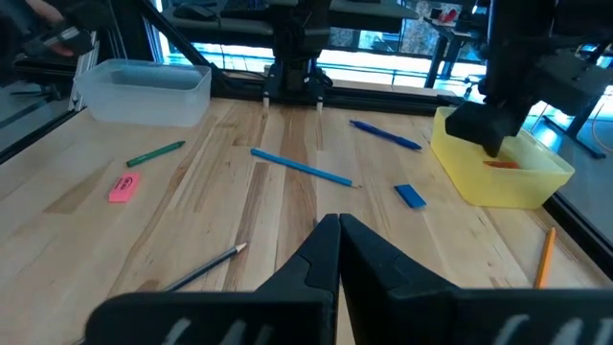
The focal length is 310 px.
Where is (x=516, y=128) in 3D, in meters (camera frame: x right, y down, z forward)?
(0.242, -0.052, 0.365)

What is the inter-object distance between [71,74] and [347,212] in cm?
62.1

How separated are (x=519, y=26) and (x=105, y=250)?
48.4 cm

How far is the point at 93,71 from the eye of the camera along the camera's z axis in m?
0.502

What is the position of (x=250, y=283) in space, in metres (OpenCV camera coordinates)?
(-0.058, 0.103, 0.290)

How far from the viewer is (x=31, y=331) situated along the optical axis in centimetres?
23.6

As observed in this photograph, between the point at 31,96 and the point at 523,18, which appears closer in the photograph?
the point at 523,18

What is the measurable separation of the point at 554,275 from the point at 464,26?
234.1cm

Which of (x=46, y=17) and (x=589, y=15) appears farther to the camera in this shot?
(x=46, y=17)

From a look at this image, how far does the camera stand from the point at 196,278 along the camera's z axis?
288 millimetres

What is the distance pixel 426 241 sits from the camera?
359 mm

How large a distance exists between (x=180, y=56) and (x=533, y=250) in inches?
26.93

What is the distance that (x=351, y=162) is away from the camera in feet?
1.585

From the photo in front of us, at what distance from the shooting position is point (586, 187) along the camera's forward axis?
215.6cm

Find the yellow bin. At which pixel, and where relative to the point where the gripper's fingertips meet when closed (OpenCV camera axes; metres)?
(499, 175), offset (0.221, -0.015, 0.275)

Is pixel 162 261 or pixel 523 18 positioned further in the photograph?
pixel 523 18

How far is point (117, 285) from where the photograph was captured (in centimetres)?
27.4

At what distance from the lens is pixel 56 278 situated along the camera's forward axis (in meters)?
0.273
